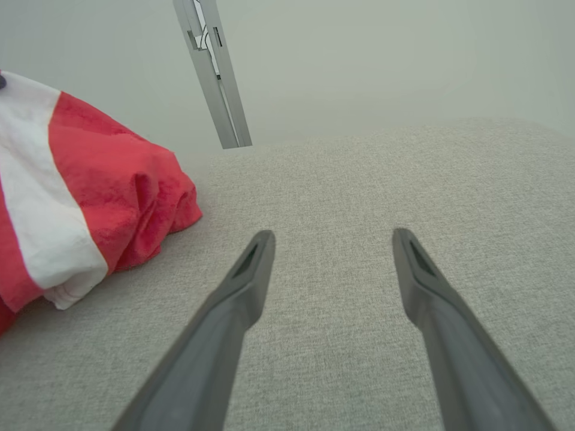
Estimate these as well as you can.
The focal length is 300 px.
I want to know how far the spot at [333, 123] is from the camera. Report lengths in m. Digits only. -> 0.705
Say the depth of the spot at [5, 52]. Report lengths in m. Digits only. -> 0.641
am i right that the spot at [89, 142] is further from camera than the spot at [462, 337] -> Yes
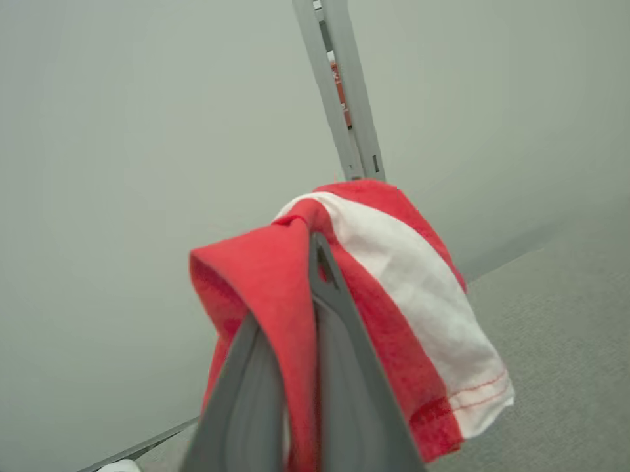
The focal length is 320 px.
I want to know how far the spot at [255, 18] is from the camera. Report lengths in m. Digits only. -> 0.448
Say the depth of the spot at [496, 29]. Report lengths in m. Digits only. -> 0.566
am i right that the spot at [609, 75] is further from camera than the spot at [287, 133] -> Yes
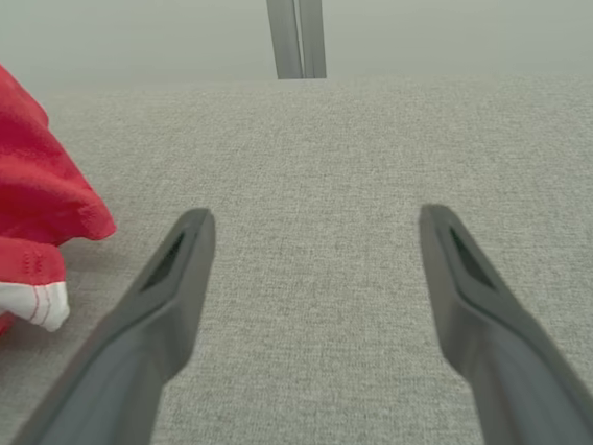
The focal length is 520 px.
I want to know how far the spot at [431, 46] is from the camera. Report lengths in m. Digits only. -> 0.692
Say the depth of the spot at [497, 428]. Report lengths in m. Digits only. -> 0.072
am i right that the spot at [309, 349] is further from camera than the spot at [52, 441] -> Yes
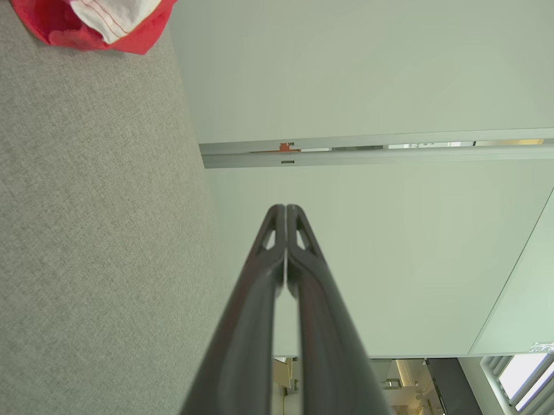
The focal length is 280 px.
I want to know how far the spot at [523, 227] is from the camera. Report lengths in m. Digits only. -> 0.849
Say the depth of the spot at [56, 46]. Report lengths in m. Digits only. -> 0.163
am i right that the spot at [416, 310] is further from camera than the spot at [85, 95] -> Yes
